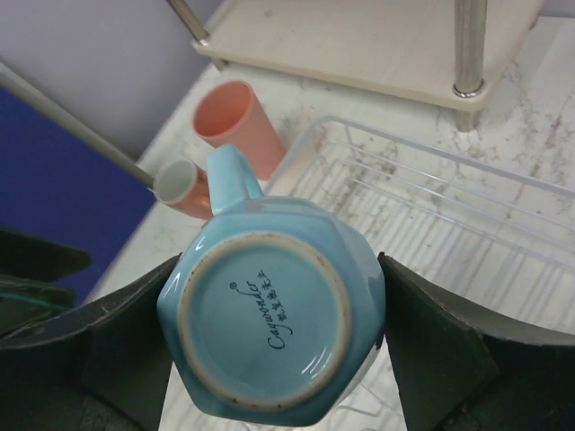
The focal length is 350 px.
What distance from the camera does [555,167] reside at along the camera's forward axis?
0.359 meters

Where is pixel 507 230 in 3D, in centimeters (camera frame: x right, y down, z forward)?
(22.6, 1.4, 35.4)

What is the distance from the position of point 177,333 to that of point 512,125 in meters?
0.435

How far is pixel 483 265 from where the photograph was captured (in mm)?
350

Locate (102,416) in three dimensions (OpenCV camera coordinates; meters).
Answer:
(-0.043, 0.046, 0.081)

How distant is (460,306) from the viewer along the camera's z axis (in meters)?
0.090

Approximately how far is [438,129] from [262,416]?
16.53 inches

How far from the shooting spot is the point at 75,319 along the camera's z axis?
0.085 meters

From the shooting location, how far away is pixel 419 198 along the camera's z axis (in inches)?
15.97

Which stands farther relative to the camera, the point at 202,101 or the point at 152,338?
the point at 202,101

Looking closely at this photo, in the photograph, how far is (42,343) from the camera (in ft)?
0.209

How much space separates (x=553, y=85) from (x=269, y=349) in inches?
18.32

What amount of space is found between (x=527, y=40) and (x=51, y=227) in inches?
26.67

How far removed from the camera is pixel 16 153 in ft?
1.450

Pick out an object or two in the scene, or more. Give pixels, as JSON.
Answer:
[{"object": "pink cup", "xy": [238, 121]}]

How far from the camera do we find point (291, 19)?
53.6cm

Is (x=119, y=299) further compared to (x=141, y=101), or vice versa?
(x=141, y=101)

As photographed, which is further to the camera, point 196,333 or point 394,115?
point 394,115
